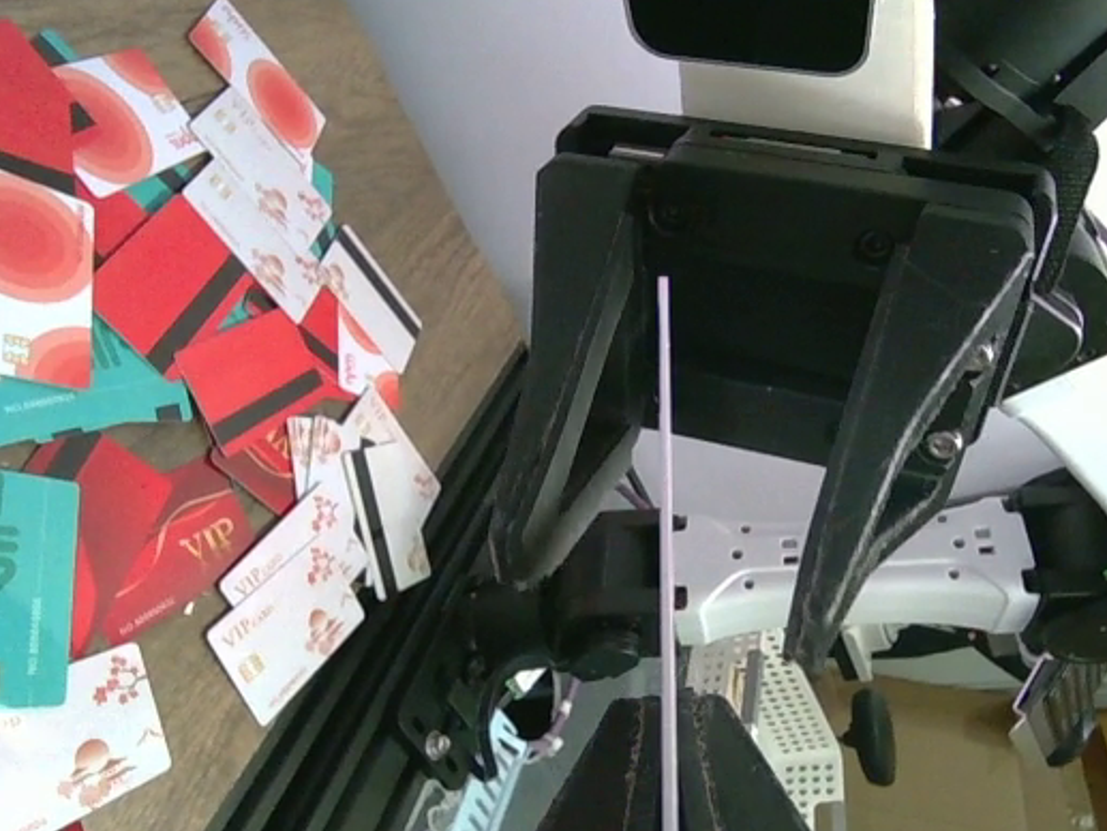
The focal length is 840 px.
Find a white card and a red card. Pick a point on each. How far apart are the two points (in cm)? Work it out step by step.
White card: pixel (48, 767), depth ≈ 29.7 cm
Red card: pixel (253, 375), depth ≈ 42.3 cm
Gap across the image ≈ 15.0 cm
Depth gap = 42.3 - 29.7 = 12.6 cm
Total distance = √(gap across the image² + depth gap²) = √(15.0² + 12.6²) = 19.6 cm
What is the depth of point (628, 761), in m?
0.07
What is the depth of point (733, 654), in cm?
80.2
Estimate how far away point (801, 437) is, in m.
0.19
